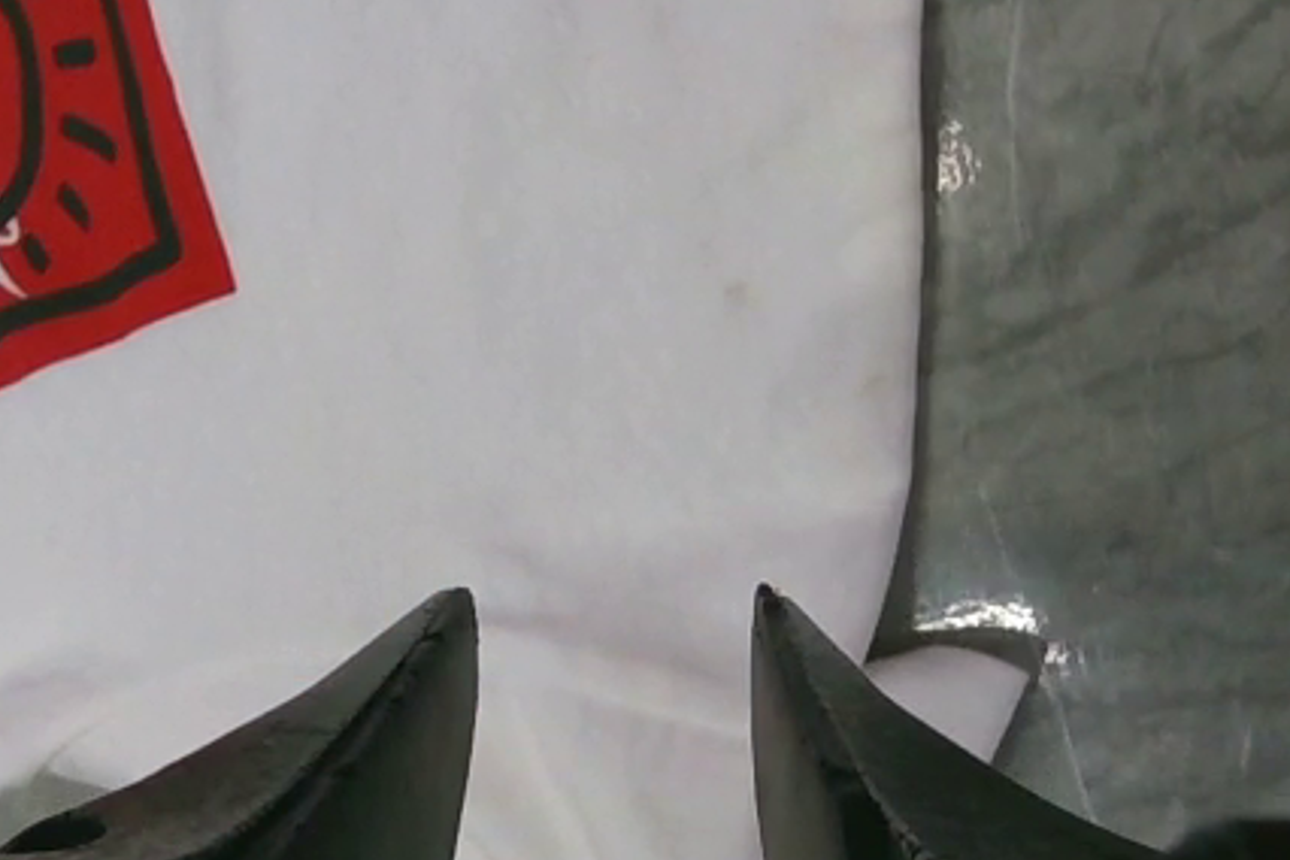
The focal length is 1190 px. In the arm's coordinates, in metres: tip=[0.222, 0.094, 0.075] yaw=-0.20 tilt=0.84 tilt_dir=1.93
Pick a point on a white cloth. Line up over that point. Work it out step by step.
White cloth: at (543, 34)
Going straight down, the gripper lands at: (821, 520)
Error right in the image ≈ -0.055 m
Error up in the image ≈ 0.084 m
Image right, in the arm's axes = (cos(yaw), sin(yaw)) = (cos(-0.20), sin(-0.20)) = (0.980, -0.199)
Image up, in the arm's axes = (-sin(yaw), cos(yaw)) = (0.199, 0.980)
Move = error right × image right + error up × image up = -0.055 × (0.980, -0.199) + 0.084 × (0.199, 0.980) = (-0.037, 0.093) m
Goal = tip + move = (0.222, 0.094) + (-0.037, 0.093) = (0.185, 0.187) m
Distance to move = √((-0.037)² + 0.093²) = 0.100 m
Already lined up (within 0.02 m)? 0.100 ≥ 0.02, so no
